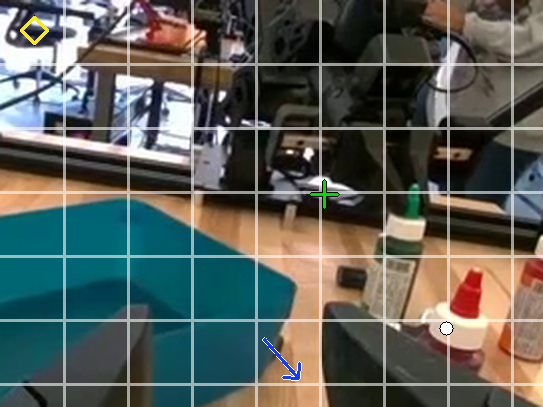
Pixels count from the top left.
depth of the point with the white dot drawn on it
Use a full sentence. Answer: The distance from the camera to the point with the white dot drawn on it is 34.7 cm.
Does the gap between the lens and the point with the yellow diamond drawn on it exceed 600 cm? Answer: No
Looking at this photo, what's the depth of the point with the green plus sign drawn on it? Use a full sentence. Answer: The camera is separated from the point with the green plus sign drawn on it by 77.5 cm.
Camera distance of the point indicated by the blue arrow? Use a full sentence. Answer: The point indicated by the blue arrow has a depth from the camera of 43.8 cm.
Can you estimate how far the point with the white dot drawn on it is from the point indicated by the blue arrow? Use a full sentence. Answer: In the real scene, the point indicated by the blue arrow and the point with the white dot drawn on it are separated by 12.8 cm, point to point.
